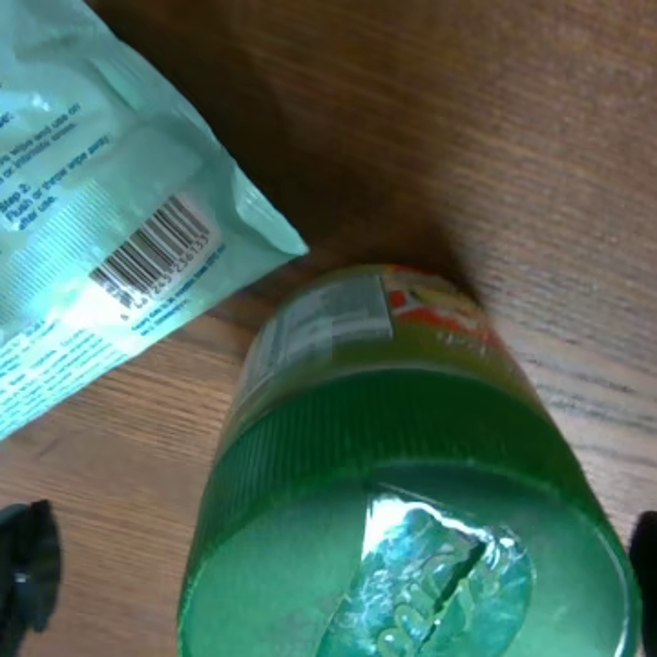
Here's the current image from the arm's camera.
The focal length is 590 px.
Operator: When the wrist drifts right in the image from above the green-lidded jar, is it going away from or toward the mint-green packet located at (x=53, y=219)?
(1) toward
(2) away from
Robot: 2
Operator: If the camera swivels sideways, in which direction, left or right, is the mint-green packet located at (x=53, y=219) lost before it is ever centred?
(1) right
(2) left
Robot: 1
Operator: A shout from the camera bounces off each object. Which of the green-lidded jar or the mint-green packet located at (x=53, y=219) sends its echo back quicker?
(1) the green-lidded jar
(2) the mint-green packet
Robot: 1
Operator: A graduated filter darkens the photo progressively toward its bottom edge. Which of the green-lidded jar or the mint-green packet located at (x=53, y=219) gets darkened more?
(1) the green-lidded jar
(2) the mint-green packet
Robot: 1
